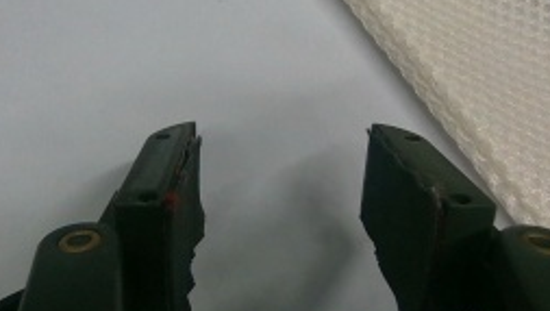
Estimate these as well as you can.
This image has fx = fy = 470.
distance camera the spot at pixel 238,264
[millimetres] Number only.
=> 112
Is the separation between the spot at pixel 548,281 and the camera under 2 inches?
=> No.
